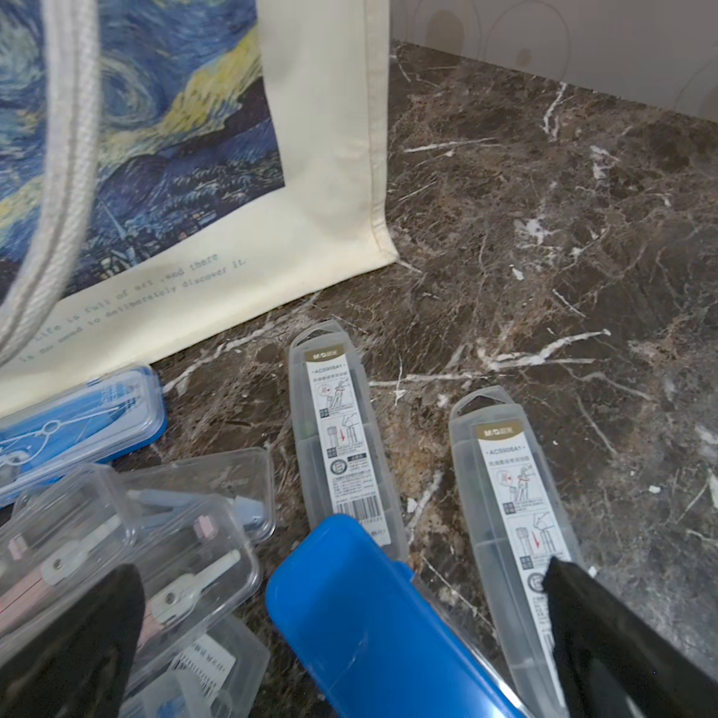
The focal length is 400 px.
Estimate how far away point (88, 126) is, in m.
0.11
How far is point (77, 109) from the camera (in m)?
0.10
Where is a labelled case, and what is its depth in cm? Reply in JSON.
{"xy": [346, 477], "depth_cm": 20.4}
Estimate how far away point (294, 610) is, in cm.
16.2
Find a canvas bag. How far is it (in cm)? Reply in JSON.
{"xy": [234, 213], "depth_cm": 24.7}
